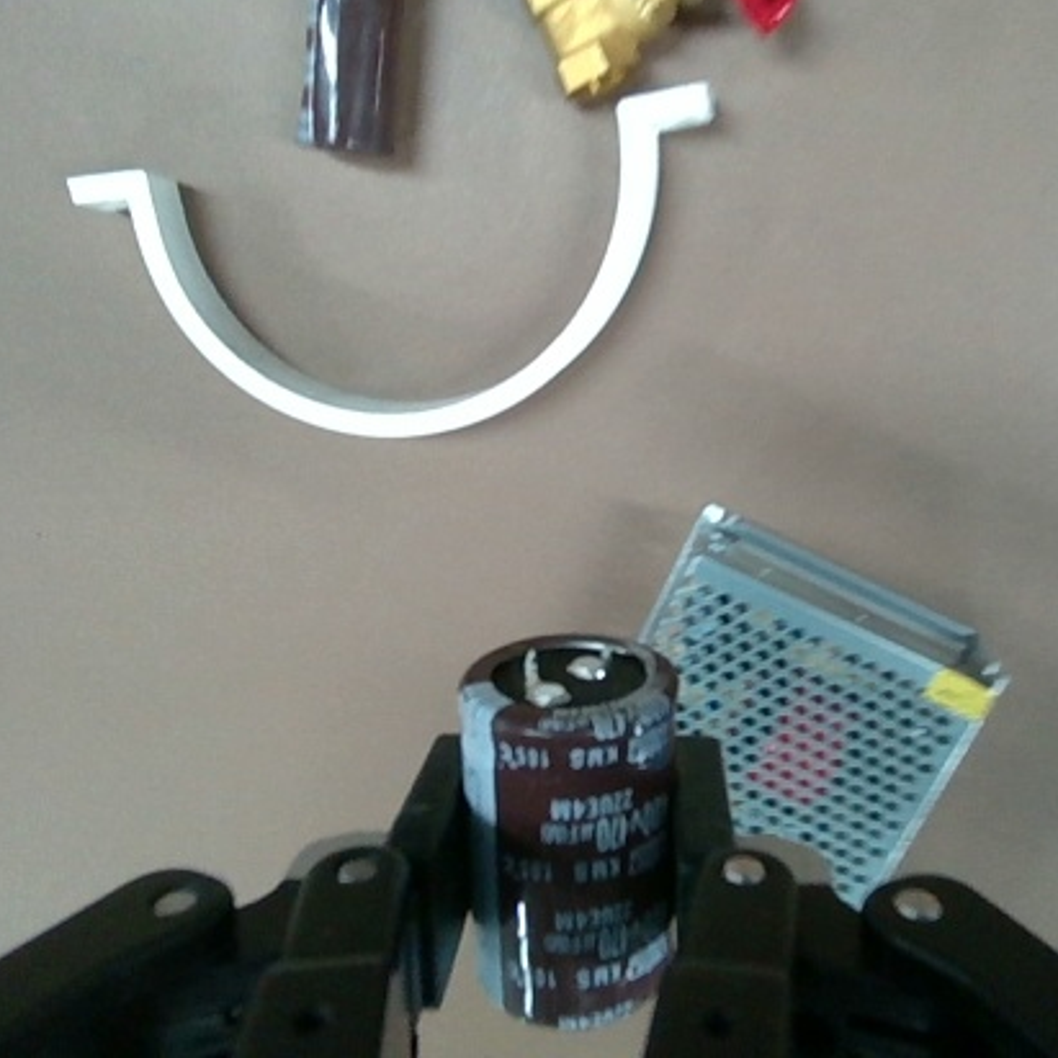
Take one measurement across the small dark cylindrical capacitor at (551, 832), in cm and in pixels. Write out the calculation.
Actual size ≈ 2.6 cm
Edge pixels: (474, 832), (670, 832)
Size in the image = 670 − 474 = 196 px
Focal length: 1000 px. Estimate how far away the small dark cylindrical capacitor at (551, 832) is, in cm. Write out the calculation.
Distance = focal length × actual size / size in the image = 1000 × 2.6 / 196 = 13.3 cm
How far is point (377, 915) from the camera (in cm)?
10.9
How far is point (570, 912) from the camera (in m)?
0.129
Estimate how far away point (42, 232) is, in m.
0.333
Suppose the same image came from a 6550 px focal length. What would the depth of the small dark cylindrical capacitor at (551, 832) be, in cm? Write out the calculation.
Distance = focal length × actual size / size in the image = 6550 × 2.6 / 196 = 86.9 cm
